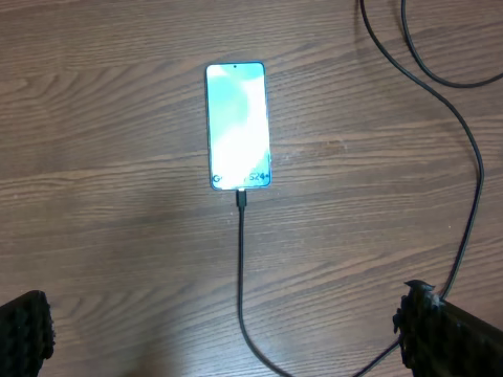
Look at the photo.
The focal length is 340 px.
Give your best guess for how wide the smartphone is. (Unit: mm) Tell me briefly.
Something like 73mm.
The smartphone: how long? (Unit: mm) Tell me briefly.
close to 156mm
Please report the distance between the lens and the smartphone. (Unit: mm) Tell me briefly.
Close to 425mm.
